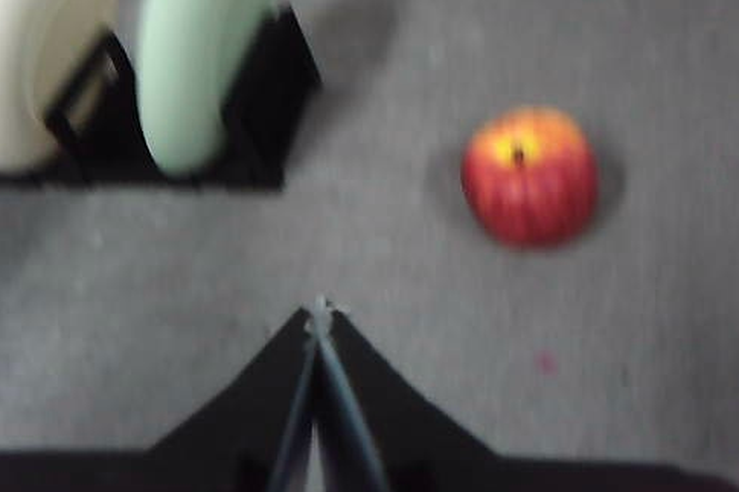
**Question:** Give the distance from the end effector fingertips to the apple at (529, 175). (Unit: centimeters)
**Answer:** 26.0 centimeters from the fingertips.

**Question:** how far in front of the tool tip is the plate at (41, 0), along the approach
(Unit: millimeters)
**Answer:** 358 millimeters ahead.

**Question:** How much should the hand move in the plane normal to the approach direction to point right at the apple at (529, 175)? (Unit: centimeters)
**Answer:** It's 10.9 centimeters right and 5.3 centimeters down.

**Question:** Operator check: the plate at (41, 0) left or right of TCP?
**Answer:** For the plate at (41, 0), it's left.

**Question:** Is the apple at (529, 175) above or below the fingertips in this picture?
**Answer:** The apple at (529, 175) appears above the fingertips in the picture.

